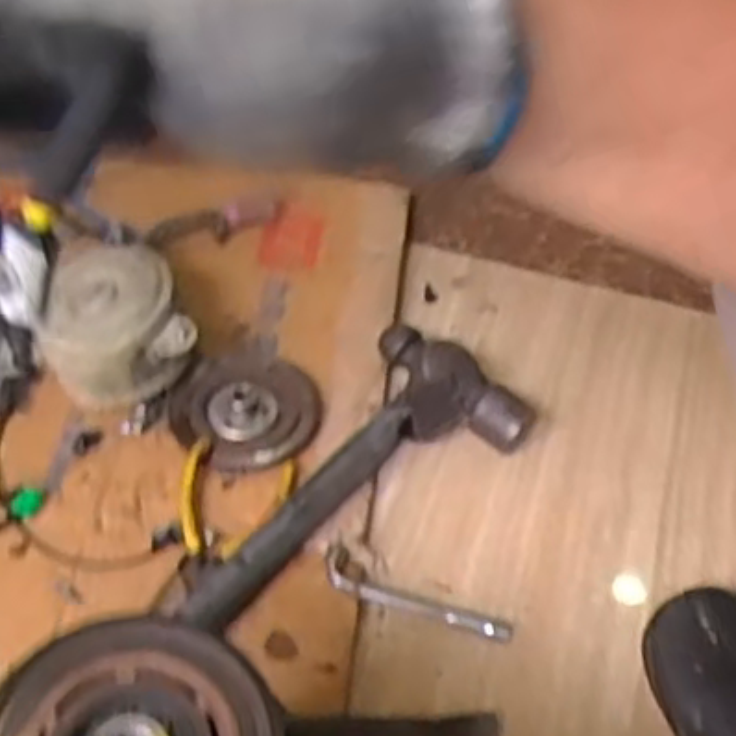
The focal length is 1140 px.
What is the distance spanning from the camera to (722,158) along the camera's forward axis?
266mm

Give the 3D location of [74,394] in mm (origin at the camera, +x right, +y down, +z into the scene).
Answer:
(-199, 18, 769)

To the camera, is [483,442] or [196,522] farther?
[483,442]

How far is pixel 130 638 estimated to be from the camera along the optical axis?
17.88 inches

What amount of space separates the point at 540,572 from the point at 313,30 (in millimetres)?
574

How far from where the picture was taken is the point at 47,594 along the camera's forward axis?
68.1cm

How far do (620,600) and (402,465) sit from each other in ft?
0.544

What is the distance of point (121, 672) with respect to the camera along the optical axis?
0.446 meters

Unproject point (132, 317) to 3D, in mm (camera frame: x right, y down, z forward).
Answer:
(-157, -34, 753)

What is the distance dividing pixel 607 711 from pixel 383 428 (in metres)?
0.221

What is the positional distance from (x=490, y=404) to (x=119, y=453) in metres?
0.252

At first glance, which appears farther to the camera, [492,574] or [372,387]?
[372,387]

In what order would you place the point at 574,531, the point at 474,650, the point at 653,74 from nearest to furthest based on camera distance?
the point at 653,74 → the point at 474,650 → the point at 574,531

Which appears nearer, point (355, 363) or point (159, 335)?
point (159, 335)

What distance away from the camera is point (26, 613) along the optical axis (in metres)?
0.672

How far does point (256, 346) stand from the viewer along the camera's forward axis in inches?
33.24

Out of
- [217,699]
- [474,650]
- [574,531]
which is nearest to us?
[217,699]

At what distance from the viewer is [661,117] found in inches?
10.15

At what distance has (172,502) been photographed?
729 mm

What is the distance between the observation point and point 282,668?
26.06 inches

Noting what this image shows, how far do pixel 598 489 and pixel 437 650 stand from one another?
0.597 feet

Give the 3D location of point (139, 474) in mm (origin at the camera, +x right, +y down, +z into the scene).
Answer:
(-148, 69, 736)
